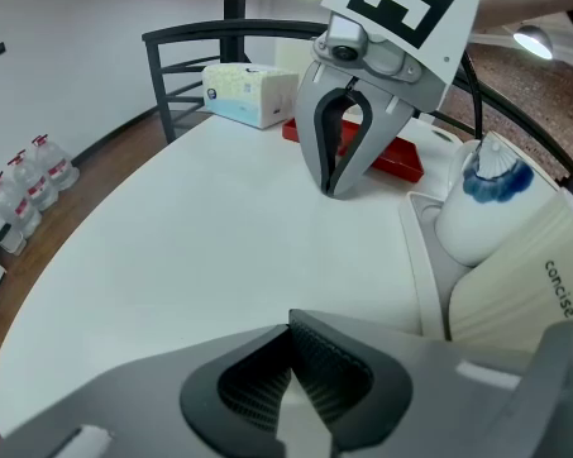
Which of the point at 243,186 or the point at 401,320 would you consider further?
the point at 243,186

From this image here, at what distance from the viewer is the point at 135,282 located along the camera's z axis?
0.10 m

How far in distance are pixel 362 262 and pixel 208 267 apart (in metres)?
0.11

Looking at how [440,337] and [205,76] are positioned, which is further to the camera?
[205,76]

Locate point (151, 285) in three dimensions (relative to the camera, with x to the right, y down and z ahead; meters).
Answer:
(-0.085, 0.036, 0.103)

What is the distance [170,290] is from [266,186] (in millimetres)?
116

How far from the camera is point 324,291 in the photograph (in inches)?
4.70

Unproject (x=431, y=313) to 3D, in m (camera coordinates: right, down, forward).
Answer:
(0.095, 0.055, 0.102)

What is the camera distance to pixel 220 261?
122 mm

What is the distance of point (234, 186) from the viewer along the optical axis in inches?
6.55

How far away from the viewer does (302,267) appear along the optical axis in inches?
5.04

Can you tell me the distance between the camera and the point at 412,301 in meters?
0.12

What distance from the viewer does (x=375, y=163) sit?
218 millimetres

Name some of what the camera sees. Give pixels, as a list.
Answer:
- cream cup [543, 282]
- blue-patterned cup [478, 208]

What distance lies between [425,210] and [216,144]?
238 millimetres

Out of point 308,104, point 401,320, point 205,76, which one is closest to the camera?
point 401,320

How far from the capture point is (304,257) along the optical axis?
5.23 inches

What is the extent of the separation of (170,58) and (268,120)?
2.57 meters
